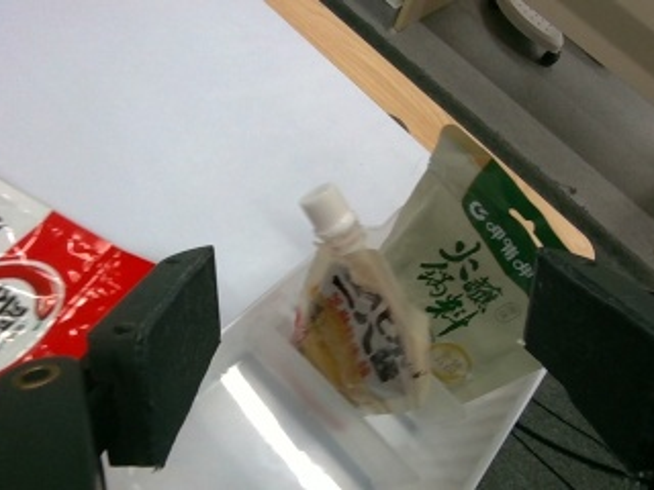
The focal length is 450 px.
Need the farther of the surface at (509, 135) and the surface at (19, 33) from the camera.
surface at (509, 135)
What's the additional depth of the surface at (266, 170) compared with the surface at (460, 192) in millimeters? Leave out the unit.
133
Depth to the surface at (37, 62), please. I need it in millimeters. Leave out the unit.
369
